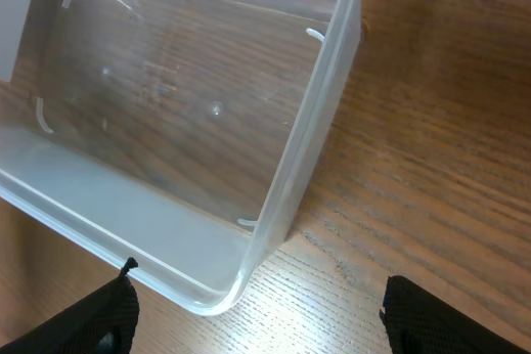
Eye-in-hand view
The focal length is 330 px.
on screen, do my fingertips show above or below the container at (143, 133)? below
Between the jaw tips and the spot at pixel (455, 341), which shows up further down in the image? the spot at pixel (455, 341)
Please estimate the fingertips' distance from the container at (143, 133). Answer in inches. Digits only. 8.8
